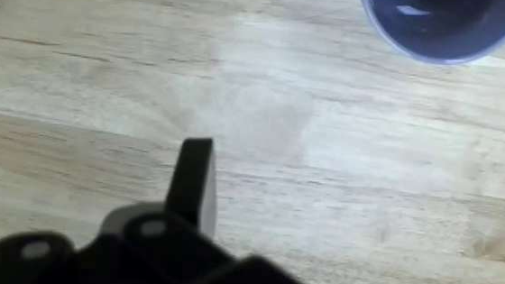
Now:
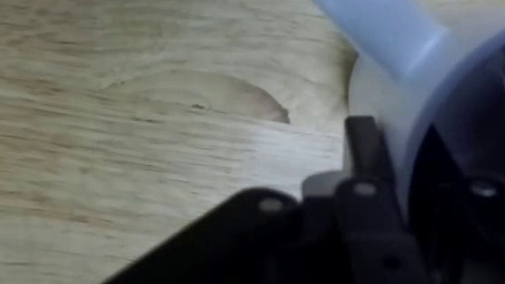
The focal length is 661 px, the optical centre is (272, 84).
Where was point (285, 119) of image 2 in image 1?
out of view
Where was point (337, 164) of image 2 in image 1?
out of view
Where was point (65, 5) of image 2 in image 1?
out of view
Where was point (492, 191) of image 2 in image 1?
on the gripper
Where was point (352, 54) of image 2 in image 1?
out of view
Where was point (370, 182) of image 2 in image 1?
on the gripper
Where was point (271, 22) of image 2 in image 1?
out of view
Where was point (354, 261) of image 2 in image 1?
on the gripper
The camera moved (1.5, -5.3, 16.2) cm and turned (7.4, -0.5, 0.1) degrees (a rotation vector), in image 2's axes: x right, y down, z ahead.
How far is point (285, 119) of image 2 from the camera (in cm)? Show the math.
In image 1: out of view, so can't triangulate
Estimated depth ≈ 26.9 cm
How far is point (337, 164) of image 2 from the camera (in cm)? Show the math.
In image 1: out of view, so can't triangulate
Estimated depth ≈ 27.3 cm
